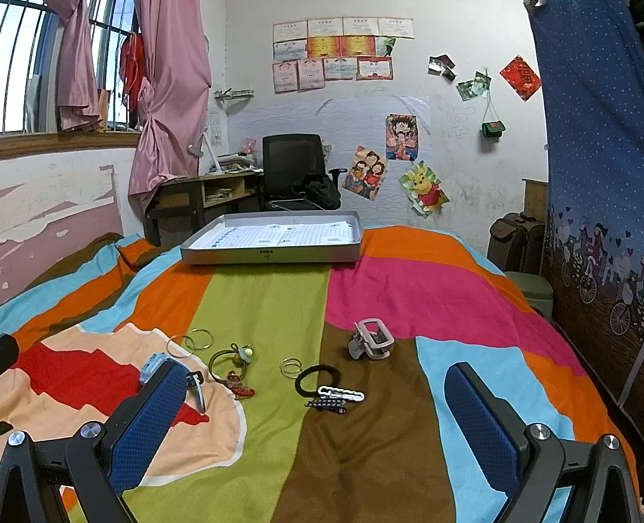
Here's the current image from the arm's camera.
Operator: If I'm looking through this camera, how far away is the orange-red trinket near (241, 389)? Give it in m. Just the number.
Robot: 0.35
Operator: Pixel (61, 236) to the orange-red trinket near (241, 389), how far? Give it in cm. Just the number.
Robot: 107
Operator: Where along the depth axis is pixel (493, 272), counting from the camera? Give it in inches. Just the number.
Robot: 26
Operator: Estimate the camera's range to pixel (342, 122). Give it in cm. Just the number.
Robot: 220
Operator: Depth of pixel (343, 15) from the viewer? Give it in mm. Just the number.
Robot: 1905
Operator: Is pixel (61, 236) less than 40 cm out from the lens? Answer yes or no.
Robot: no
